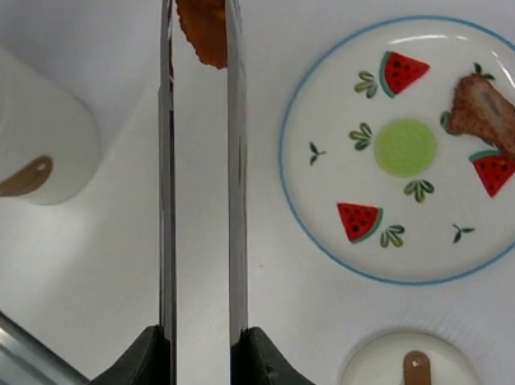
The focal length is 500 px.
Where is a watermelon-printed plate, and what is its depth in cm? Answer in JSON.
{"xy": [412, 203], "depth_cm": 39.1}
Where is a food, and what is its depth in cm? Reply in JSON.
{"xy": [483, 114], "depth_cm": 37.2}
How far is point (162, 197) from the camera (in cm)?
43.3
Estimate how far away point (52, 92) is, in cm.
37.3
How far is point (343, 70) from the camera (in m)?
0.40
